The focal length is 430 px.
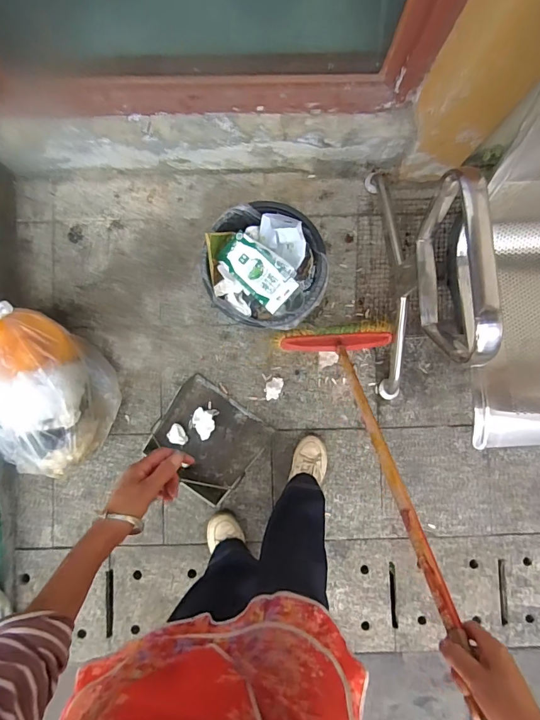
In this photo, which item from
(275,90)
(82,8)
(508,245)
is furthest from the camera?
(82,8)

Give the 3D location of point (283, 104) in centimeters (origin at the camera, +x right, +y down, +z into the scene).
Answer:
(3.1, -57.7, 96.1)

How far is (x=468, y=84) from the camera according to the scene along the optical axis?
75.4cm

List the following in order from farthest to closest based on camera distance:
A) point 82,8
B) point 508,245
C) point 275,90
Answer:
1. point 82,8
2. point 275,90
3. point 508,245

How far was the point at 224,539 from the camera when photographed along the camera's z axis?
42.75 inches

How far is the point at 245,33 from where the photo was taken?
1086 mm

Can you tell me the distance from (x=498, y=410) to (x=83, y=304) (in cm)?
101.1

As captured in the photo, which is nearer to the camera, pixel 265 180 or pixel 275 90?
pixel 275 90

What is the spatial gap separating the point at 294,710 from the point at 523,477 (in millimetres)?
917

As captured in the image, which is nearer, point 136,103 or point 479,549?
point 136,103

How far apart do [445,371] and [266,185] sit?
27.24 inches

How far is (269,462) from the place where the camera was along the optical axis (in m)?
1.138

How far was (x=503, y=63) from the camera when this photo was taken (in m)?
0.698

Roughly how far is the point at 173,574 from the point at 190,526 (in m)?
0.131

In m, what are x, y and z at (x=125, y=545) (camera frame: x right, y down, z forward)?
(-0.380, 0.489, 1.120)

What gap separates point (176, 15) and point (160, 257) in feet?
1.962

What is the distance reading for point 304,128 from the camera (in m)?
1.008

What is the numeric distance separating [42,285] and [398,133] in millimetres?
963

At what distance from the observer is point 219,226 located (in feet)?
2.906

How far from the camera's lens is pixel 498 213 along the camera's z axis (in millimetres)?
752

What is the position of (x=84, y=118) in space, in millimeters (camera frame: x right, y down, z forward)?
(-420, -546, 961)

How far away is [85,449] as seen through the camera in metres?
1.013

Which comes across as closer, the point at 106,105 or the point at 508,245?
the point at 508,245
